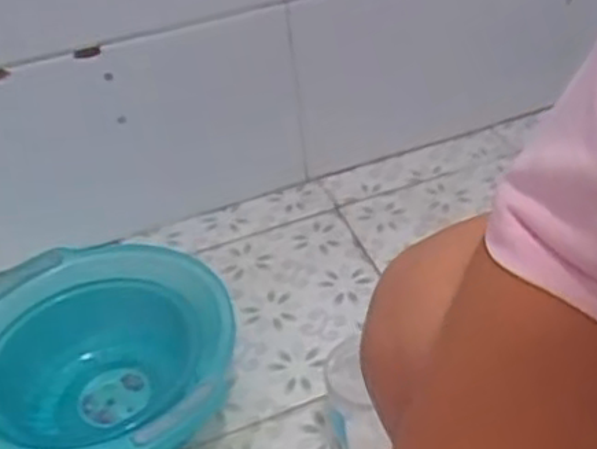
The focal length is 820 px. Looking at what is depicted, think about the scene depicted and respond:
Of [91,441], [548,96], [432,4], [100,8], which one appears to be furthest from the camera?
[548,96]

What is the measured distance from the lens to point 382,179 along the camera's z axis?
1244 millimetres

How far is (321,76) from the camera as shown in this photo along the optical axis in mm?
1174

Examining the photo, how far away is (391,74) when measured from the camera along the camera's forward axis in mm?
1215

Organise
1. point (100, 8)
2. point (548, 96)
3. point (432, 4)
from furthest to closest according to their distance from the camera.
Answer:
point (548, 96) → point (432, 4) → point (100, 8)

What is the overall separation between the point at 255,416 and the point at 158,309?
0.19 metres

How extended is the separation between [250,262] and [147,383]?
226 mm

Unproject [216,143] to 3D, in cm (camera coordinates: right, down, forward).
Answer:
(-13.0, -12.9, 131.1)

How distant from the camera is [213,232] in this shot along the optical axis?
121.5 cm

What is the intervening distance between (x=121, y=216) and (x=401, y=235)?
490 mm

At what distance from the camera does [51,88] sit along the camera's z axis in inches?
42.36

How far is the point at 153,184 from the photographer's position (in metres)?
1.34

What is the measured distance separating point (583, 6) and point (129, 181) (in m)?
0.76

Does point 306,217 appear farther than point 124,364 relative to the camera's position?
Yes

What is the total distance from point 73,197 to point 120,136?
161 millimetres

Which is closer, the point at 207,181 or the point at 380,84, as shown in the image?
the point at 380,84

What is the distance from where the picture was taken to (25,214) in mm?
1291

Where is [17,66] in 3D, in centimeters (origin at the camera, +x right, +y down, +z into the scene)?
(-34.6, -19.6, 103.8)

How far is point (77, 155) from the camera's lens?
1222mm

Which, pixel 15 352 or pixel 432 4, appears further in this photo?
pixel 432 4

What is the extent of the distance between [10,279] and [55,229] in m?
0.35

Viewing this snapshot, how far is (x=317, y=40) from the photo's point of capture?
3.675 feet

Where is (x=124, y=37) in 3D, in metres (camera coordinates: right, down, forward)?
(-0.216, -0.233, 1.034)
